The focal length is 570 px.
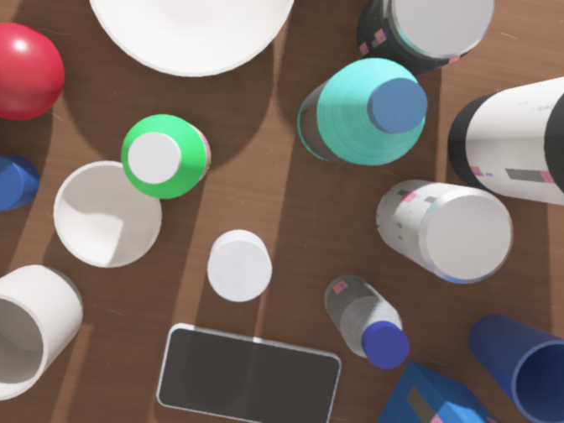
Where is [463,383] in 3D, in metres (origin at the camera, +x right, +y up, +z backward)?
(0.168, -0.159, -0.532)

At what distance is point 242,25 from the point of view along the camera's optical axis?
18.55 inches

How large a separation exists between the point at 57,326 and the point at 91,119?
0.175 meters

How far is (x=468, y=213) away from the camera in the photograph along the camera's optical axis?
15.29 inches

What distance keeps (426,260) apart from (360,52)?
19.5 centimetres

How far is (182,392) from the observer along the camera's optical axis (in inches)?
19.74

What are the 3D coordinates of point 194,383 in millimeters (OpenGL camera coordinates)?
(-78, -154, -501)

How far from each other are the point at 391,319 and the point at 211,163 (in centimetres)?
20.1

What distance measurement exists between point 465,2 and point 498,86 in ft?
0.443

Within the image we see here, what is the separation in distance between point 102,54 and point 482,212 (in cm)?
32.7

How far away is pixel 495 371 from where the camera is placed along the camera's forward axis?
0.461 m

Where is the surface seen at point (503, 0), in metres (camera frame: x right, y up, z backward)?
(0.191, 0.182, -0.498)

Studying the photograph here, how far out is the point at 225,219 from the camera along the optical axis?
49.7 cm

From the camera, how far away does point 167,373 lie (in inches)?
19.61

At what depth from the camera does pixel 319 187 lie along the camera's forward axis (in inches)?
19.72

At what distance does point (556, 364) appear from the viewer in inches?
18.75

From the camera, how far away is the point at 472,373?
532mm

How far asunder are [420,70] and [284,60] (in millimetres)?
118
